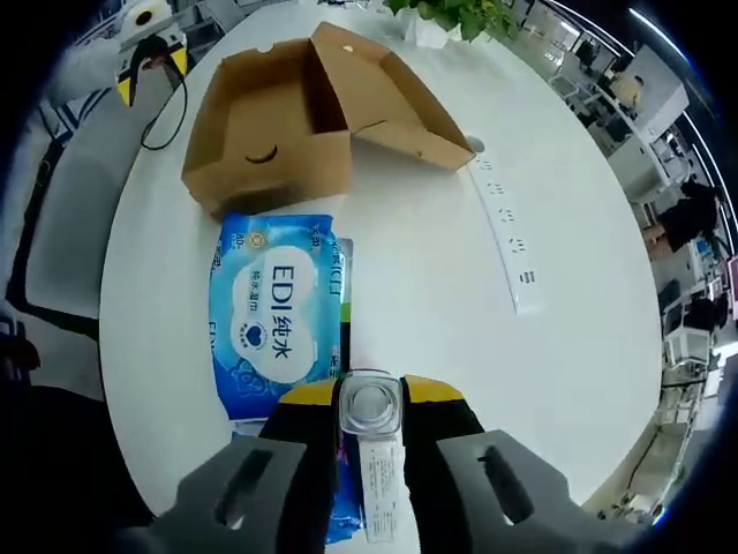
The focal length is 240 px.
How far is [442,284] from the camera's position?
239 millimetres

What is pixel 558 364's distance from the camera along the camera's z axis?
224mm

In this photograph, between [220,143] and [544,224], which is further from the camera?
[544,224]

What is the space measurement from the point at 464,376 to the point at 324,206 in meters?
0.230

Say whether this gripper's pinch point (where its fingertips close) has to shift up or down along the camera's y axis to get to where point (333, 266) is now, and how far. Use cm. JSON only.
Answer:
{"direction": "up", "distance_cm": 6.1}

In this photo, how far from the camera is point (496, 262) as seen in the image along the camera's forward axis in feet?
0.830

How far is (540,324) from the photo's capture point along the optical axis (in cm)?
23.6

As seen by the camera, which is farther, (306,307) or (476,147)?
(476,147)

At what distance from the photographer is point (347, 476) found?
13.8cm

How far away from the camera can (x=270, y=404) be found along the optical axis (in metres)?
0.160

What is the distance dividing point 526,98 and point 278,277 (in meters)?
0.702

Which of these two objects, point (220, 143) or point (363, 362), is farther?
point (220, 143)

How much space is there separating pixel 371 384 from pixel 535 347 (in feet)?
0.766

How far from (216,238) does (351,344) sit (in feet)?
0.611

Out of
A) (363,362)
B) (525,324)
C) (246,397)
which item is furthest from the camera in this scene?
(525,324)

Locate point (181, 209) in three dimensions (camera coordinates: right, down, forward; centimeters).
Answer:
(-24.3, -8.2, 23.5)

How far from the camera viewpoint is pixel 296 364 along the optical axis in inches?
6.66

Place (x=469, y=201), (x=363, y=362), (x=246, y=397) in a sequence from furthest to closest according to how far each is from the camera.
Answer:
(x=469, y=201) > (x=363, y=362) > (x=246, y=397)

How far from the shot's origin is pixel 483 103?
0.358 metres

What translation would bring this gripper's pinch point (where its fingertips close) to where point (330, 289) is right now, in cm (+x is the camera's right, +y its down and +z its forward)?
(-4.3, -4.3, 6.0)

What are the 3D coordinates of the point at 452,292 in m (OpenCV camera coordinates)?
(0.084, 0.020, 0.237)

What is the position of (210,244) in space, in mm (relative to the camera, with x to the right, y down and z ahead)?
(-178, -32, 227)

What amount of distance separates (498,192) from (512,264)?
4.13 inches

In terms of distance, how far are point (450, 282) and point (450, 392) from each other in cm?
16.6

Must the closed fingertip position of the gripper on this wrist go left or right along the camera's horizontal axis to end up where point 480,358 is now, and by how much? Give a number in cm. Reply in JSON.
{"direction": "right", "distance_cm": 10.1}

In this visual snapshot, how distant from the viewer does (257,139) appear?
27.0 cm

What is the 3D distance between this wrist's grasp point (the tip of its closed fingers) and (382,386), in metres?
0.027
